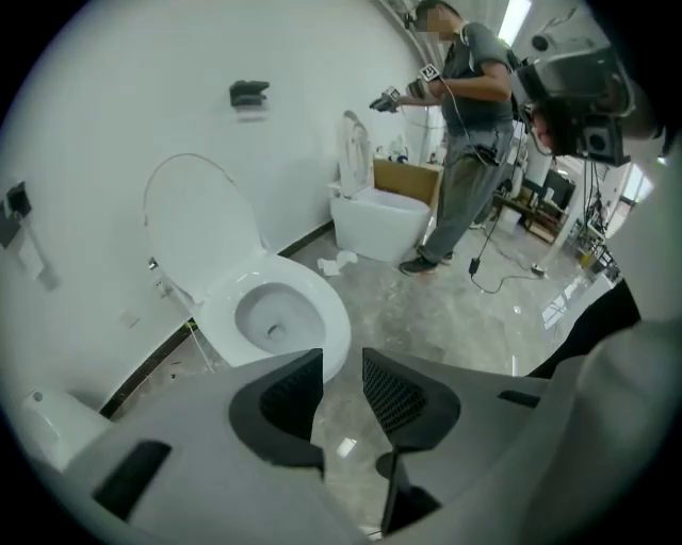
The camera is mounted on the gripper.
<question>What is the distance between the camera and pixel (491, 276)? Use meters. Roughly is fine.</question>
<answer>1.11 meters, roughly.</answer>
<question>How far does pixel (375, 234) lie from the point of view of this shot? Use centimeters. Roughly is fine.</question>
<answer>107 centimeters.</answer>
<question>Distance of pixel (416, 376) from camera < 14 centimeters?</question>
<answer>Yes</answer>
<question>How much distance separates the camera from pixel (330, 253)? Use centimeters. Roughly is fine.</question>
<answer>Depth: 126 centimeters.</answer>
